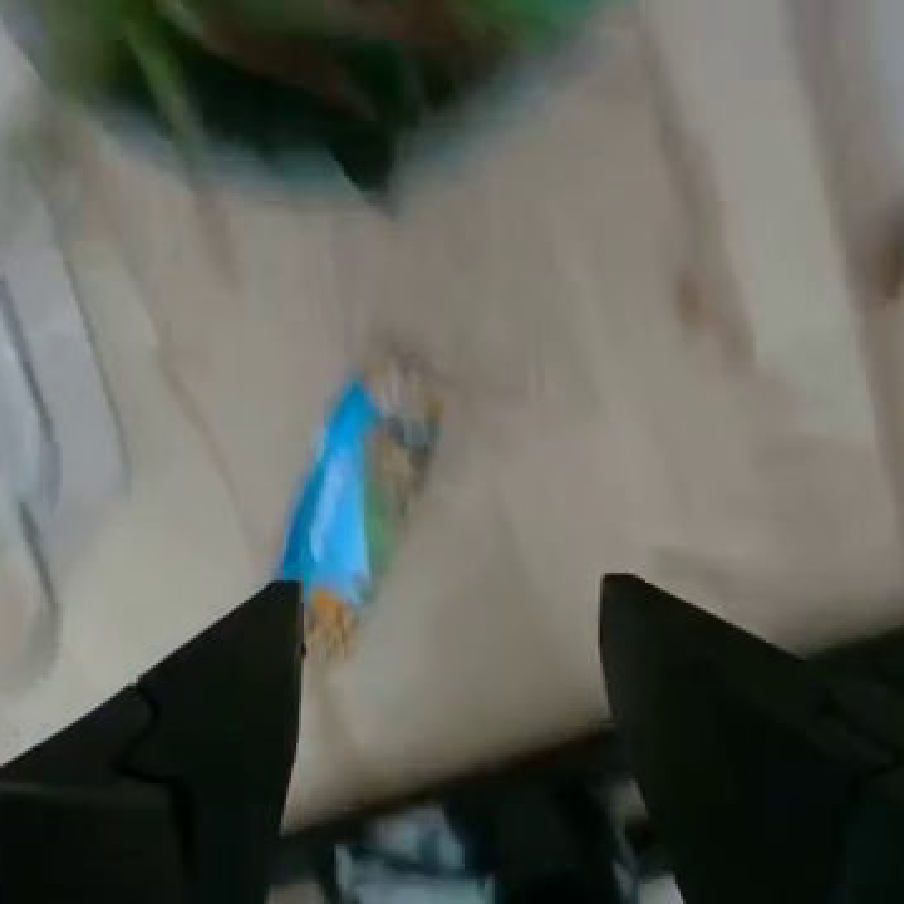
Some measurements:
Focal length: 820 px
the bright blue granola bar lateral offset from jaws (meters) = left 0.019
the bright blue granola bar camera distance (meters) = 0.313
